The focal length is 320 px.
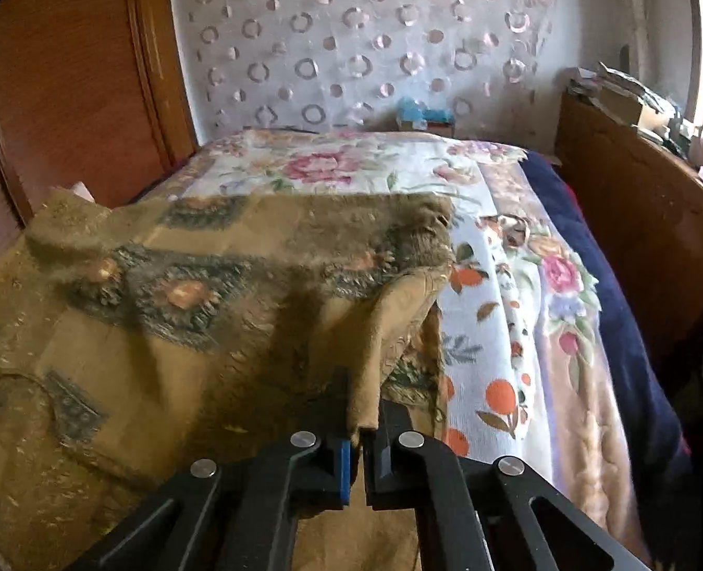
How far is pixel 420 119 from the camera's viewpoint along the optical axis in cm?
161.3

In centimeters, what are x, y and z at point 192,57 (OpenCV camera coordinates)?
(-106.1, -153.3, 156.2)

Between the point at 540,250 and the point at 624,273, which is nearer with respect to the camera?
the point at 540,250

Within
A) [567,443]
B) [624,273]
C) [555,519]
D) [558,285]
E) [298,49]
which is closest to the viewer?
[555,519]

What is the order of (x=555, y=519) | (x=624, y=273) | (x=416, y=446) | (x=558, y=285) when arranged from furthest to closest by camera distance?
(x=624, y=273) → (x=558, y=285) → (x=416, y=446) → (x=555, y=519)

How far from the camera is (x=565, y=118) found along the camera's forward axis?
4.693 feet

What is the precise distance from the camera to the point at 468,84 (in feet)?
5.097

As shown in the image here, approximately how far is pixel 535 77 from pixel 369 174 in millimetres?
1403

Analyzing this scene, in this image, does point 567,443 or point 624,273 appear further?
point 624,273

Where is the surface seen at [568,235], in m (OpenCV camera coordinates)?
(0.615, -0.147, 0.762)

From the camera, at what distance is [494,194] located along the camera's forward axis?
0.923 m

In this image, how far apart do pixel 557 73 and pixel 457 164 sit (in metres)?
1.236

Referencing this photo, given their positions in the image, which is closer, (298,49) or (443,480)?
(443,480)

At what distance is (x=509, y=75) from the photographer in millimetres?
1435

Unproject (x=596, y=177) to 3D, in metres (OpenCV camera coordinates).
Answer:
(1.211, -0.551, 1.198)

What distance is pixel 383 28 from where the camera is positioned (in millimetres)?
1403

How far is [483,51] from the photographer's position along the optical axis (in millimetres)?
1378

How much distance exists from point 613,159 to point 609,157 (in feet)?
0.100

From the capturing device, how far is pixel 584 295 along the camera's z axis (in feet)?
1.922

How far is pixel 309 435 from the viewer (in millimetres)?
77

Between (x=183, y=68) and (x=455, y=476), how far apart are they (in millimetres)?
2465

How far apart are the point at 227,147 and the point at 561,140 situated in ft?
6.067

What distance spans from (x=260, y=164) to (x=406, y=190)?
0.578m
